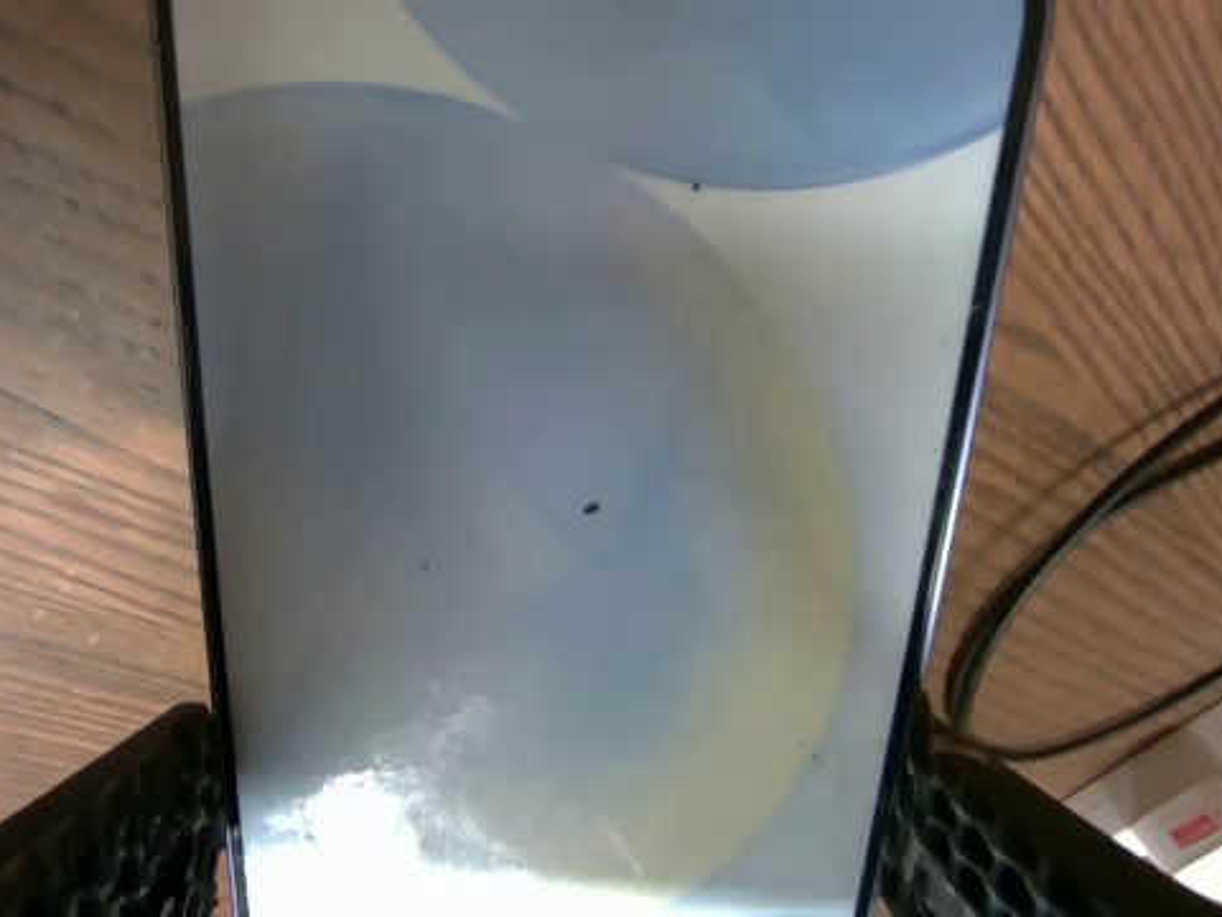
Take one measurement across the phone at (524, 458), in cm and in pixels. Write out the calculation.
Physical span ≈ 7.5 cm
Edge pixels: (192, 458), (963, 458)
Span in the image = 963 − 192 = 771 px
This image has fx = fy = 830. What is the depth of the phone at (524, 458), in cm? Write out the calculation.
Depth = focal length × physical span ÷ span in the image = 830 × 7.5 ÷ 771 = 8.1 cm
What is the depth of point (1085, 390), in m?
0.217
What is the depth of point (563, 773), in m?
0.090
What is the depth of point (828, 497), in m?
0.079
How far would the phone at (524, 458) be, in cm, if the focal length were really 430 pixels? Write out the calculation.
Depth = focal length × physical span ÷ span in the image = 430 × 7.5 ÷ 771 = 4.2 cm
